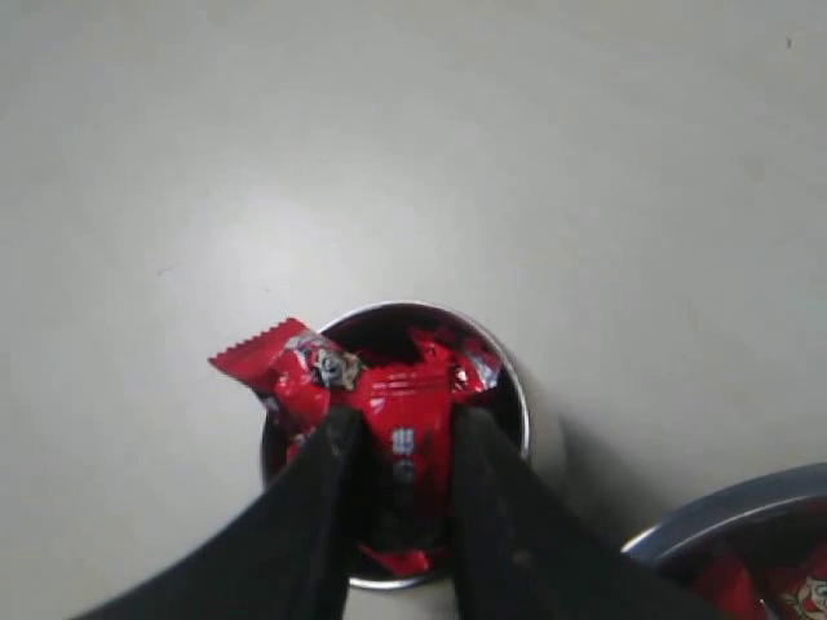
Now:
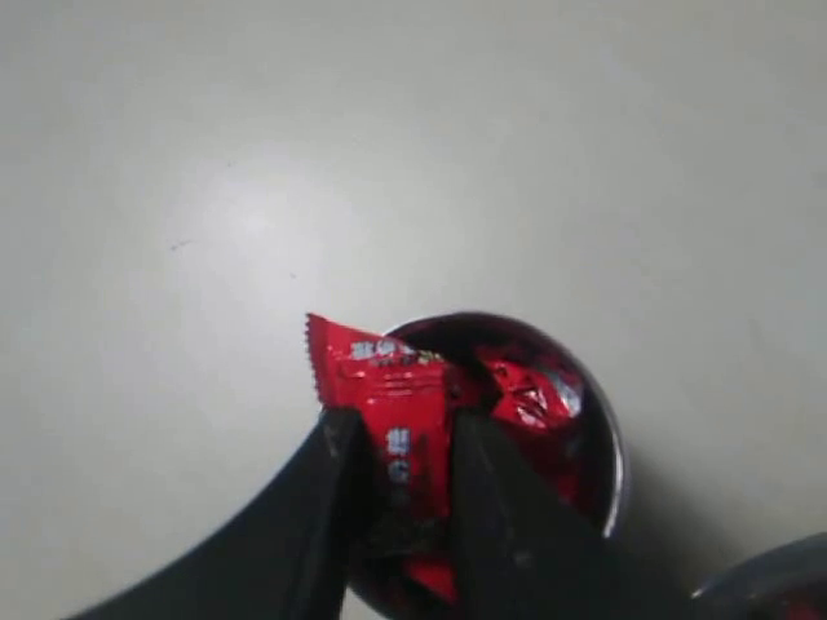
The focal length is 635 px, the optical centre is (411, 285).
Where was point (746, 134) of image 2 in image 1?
[673, 131]
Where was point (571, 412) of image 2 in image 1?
[487, 386]
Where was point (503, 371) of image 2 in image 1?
[432, 353]
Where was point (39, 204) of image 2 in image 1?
[37, 246]
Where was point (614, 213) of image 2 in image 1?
[556, 213]
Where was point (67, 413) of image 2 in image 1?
[68, 436]
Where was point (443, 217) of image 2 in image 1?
[402, 229]
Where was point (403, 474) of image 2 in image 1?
moved
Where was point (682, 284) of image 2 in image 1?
[620, 274]
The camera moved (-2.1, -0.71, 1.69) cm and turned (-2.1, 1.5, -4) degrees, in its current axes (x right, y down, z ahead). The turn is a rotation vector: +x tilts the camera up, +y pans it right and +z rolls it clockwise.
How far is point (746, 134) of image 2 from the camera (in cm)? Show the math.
Match in image 1: (673, 131)
Lens distortion: small
Corrected for the turn = (673, 131) rotated by (2.1, -1.5, 4) degrees = (667, 126)
Parallax in x = 667 - 746 = -79 px
Pixels from centre = 667 - 411 = 256 px
Depth = (focal length * move right - pixels from centre * move ahead) / parallax = (635 * (-2.1) - 256 * 1.69) / (-79) = (-1333.5 - 432.64) / (-79) = -1766.14 / (-79) = 22.4 cm
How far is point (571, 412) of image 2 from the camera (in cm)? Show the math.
Match in image 1: (487, 386)
Lens distortion: small
Corrected for the turn = (487, 386) rotated by (2.1, -1.5, 4) degrees = (463, 366)
Parallax in x = 463 - 571 = -108 px
Pixels from centre = 463 - 411 = 52 px
Depth = (focal length * move right - pixels from centre * move ahead) / parallax = (635 * (-2.1) - 52 * 1.69) / (-108) = (-1333.5 - 87.88) / (-108) = -1421.38 / (-108) = 13.2 cm
